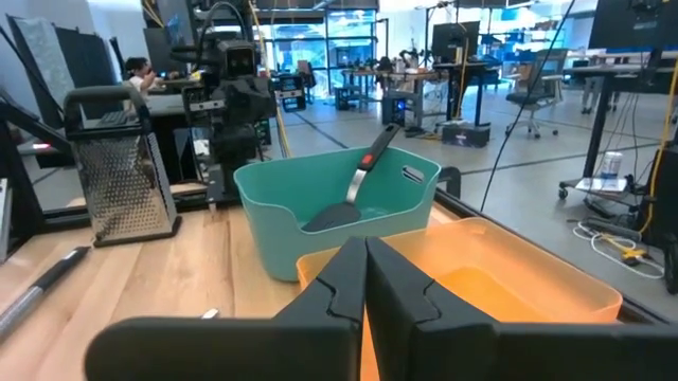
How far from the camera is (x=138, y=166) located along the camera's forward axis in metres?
0.55

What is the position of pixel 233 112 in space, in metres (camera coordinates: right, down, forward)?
(-0.148, -0.116, 0.496)

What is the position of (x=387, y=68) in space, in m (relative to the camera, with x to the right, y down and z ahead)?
(0.806, -1.963, 5.399)

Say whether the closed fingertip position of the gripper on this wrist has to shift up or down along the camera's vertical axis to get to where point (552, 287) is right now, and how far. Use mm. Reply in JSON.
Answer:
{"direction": "down", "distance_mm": 81}

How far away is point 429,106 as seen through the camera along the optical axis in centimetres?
504.3

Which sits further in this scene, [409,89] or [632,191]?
[409,89]

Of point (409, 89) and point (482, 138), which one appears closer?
point (482, 138)

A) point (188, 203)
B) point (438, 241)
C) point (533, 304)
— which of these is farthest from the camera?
point (188, 203)

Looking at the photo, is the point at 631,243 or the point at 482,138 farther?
the point at 482,138

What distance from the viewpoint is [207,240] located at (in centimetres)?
56.4

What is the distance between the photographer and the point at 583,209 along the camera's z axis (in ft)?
8.06

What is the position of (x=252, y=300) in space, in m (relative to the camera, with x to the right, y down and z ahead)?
(-0.102, 0.131, 0.418)

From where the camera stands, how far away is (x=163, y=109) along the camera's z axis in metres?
1.05

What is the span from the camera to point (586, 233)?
2148 millimetres

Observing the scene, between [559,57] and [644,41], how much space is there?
8.336 ft

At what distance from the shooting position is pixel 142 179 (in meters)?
0.56

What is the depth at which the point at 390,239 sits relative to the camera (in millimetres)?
414

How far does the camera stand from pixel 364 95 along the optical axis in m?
5.77

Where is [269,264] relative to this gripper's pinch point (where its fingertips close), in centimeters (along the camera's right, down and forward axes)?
(-9.5, 7.2, 32.9)

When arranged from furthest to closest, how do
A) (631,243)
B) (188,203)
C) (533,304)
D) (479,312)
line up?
(631,243), (188,203), (533,304), (479,312)

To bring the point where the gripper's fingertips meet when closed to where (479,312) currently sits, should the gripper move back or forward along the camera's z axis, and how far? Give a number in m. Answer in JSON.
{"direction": "back", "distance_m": 0.046}

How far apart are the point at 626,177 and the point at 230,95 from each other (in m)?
2.95

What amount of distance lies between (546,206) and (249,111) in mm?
2643

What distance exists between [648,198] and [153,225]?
244.5 cm

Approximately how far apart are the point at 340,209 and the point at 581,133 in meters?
5.02

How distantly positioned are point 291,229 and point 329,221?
12.2cm

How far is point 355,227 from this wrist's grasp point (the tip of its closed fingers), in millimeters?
311
